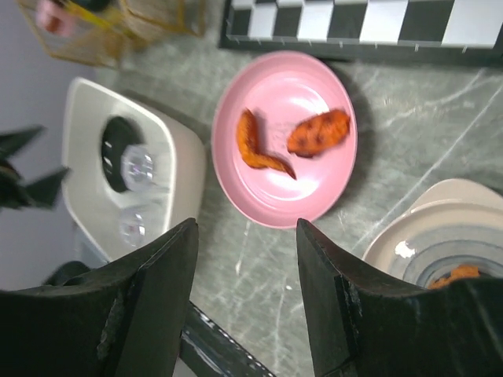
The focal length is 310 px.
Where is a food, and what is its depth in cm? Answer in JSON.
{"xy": [320, 133], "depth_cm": 32.2}
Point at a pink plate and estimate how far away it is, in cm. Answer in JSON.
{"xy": [287, 86], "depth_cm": 36.8}
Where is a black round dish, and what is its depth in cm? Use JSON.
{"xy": [119, 135], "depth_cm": 58.3}
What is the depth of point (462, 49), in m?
0.24
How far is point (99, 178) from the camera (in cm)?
67.6
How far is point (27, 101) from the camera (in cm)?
63.5
